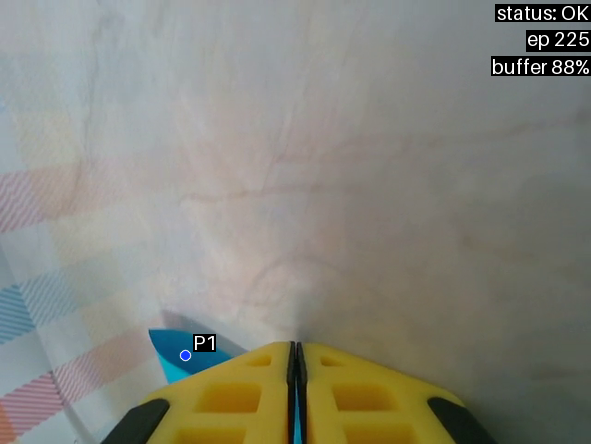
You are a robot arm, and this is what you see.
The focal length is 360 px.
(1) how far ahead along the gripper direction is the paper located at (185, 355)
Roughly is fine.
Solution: 3 centimeters
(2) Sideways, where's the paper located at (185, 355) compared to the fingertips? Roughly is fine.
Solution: 4 centimeters left
